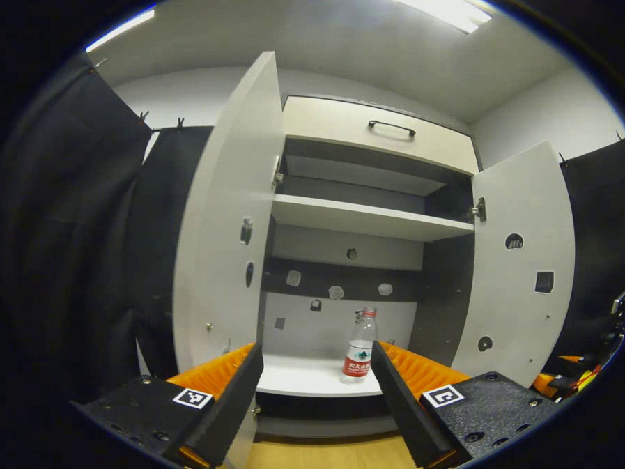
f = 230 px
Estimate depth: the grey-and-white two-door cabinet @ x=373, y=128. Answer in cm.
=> approx. 43.7 centimetres
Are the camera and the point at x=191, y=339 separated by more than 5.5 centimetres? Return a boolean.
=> true
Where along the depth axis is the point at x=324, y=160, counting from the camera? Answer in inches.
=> approx. 20.7 inches
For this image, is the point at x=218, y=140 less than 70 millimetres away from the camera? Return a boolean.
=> false
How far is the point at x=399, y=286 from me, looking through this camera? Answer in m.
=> approx. 0.657 metres
